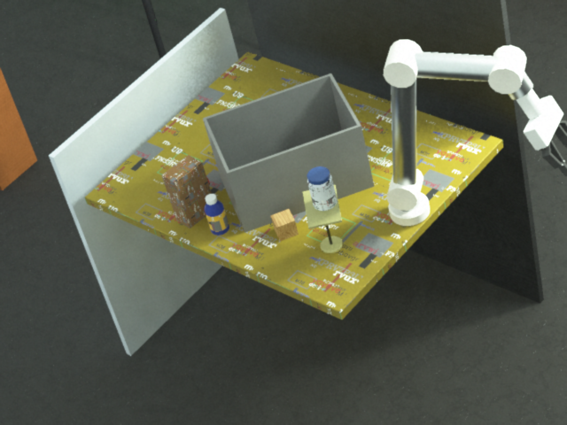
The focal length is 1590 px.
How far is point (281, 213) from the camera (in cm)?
430.3
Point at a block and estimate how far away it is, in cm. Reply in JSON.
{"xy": [284, 225], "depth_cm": 427.2}
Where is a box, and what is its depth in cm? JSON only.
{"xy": [187, 190], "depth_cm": 434.4}
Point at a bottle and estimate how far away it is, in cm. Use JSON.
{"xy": [216, 215], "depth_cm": 432.1}
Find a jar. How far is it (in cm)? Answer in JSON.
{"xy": [322, 189], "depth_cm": 407.7}
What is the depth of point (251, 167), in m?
4.22
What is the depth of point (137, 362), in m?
5.08
